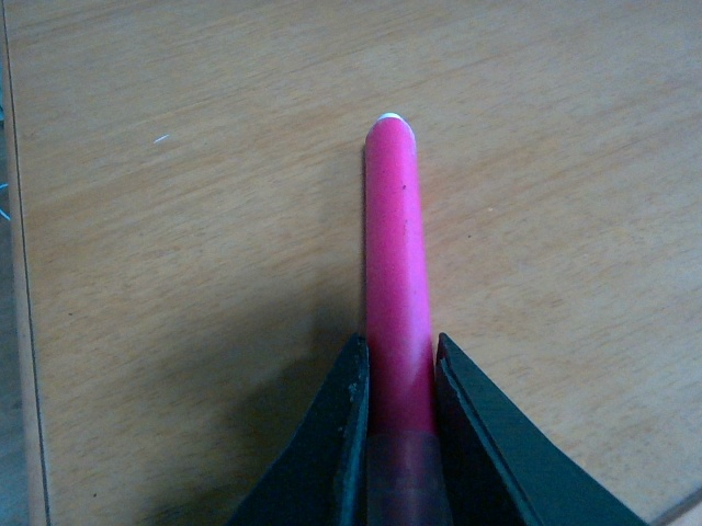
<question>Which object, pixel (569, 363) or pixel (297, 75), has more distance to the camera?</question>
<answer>pixel (297, 75)</answer>
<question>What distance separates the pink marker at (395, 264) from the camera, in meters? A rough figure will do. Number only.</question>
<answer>0.11</answer>
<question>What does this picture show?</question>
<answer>A bright pink, marker-like stick with a pale tip lies between two dark gripper fingers above a light wooden surface.</answer>
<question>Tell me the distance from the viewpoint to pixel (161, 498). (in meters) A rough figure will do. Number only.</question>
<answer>0.10</answer>
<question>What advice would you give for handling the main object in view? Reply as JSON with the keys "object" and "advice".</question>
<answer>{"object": "pink marker-like stick", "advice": "Grip it gently across its narrow body and keep it steady so it does not roll or slip."}</answer>
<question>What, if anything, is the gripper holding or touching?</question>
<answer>It appears to be holding a pink, marker-like stick between its fingers.</answer>
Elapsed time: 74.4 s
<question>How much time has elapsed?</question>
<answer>74.4 seconds</answer>
